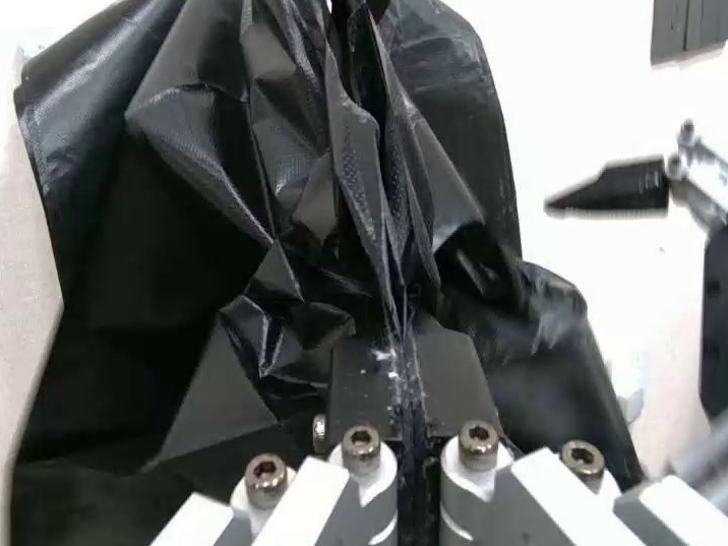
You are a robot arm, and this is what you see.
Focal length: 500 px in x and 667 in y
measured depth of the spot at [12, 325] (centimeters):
31
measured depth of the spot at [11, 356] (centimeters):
31
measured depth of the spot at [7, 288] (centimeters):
30
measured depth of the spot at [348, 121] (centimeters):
13
